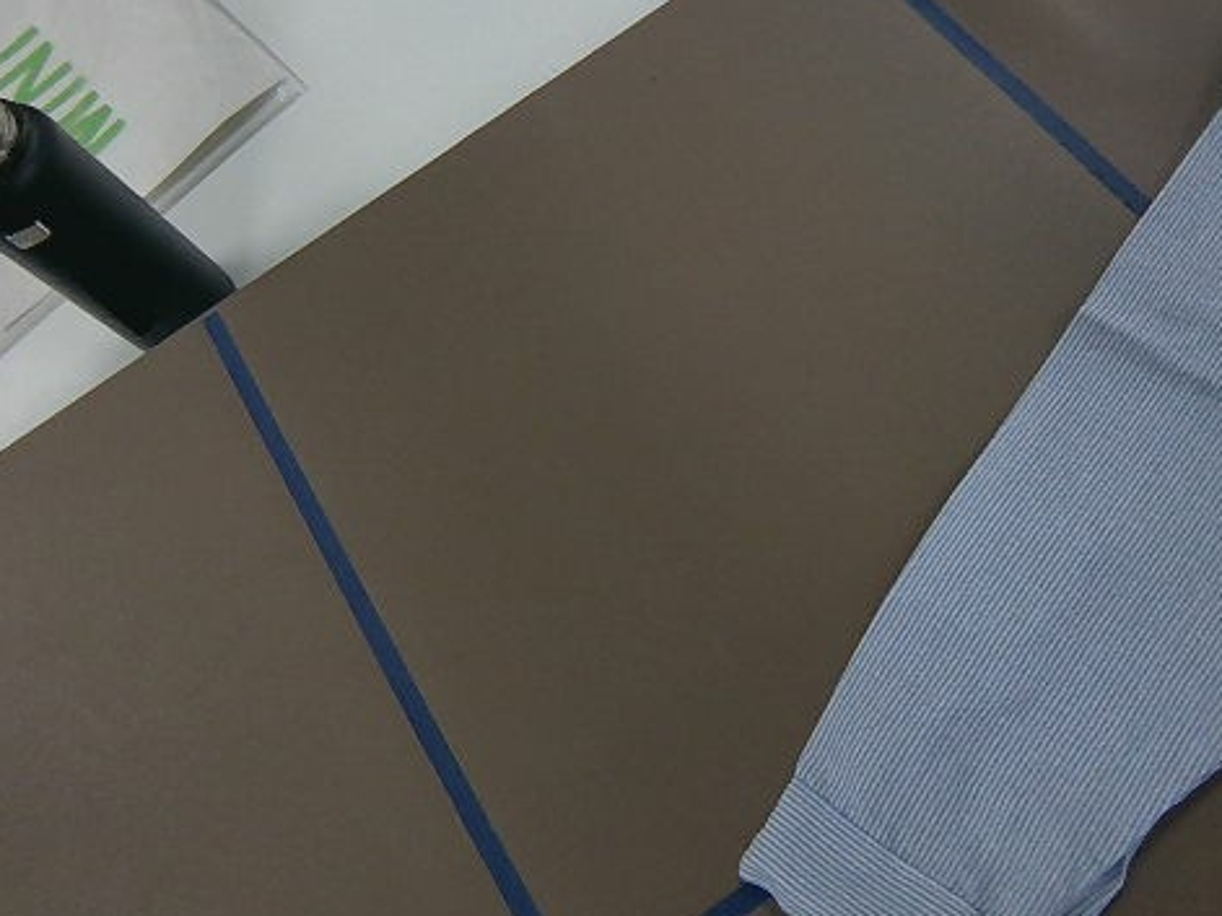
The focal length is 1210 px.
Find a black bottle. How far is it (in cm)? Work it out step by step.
Pixel: (3, 169)
Edges: (10, 256), (87, 151)
Size in the image = sqrt((87 - 10)^2 + (256 - 151)^2) = 130 px
Real size ≈ 6.6 cm
Distance = focal length * real size / size in the image = 1210 * 6.6 / 130 = 61.4 cm
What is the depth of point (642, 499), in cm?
55.3
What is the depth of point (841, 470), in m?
0.539
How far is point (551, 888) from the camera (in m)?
0.493
